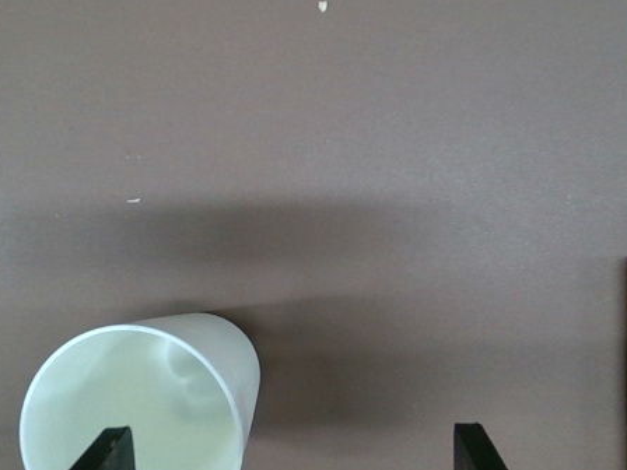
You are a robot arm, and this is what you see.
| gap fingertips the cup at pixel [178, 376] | 11 centimeters |
